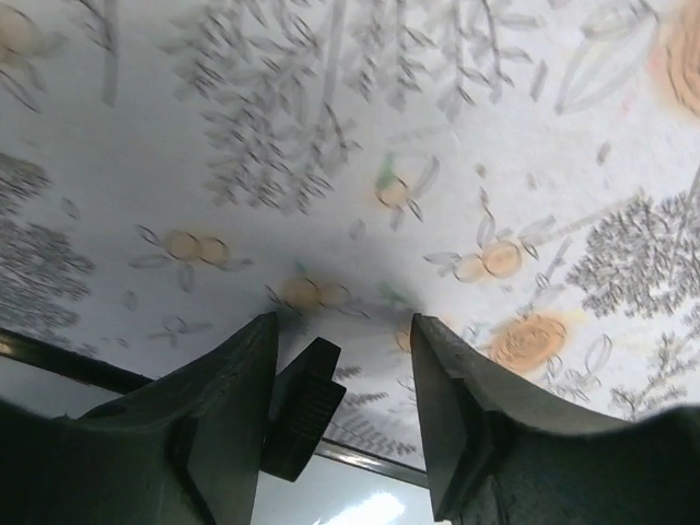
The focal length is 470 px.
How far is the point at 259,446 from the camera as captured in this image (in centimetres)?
11.6

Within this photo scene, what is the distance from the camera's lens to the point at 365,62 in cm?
10.2

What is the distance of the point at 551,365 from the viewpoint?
17.4cm

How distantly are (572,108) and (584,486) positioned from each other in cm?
9.3

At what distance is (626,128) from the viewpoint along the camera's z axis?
0.378 ft

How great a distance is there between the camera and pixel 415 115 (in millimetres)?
110

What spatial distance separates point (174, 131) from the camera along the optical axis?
4.28 inches

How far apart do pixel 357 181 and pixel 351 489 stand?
0.166 meters

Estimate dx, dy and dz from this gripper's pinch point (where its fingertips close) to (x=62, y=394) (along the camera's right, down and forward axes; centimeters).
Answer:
(-10.2, 2.6, 1.7)

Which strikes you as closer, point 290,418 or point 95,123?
point 95,123

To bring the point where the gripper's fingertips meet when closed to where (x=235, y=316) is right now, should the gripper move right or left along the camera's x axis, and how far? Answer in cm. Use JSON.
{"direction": "left", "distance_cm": 3.6}

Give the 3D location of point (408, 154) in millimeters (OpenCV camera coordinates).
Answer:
(14, -27, 116)

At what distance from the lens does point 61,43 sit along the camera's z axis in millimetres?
96

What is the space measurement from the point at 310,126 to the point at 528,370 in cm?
12.4

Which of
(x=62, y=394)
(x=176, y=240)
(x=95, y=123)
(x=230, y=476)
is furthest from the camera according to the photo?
(x=62, y=394)

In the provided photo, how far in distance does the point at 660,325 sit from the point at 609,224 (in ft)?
0.186

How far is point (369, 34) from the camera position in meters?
0.098

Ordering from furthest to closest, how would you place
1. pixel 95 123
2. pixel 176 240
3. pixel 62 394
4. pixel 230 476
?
1. pixel 62 394
2. pixel 176 240
3. pixel 95 123
4. pixel 230 476

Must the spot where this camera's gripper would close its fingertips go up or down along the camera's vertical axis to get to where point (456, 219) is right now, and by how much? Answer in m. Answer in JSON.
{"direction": "up", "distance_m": 0.032}

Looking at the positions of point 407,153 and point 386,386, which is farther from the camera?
point 386,386

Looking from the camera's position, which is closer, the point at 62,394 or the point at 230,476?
the point at 230,476

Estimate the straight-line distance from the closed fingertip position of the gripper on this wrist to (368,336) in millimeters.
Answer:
11

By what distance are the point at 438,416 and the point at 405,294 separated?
1.80 inches

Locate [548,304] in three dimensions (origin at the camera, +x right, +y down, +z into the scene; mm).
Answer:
(65, 14, 153)

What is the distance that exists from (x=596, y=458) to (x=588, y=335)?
5.37 inches

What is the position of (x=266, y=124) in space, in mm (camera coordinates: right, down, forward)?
(-19, -32, 109)

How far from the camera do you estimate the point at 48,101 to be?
103 millimetres
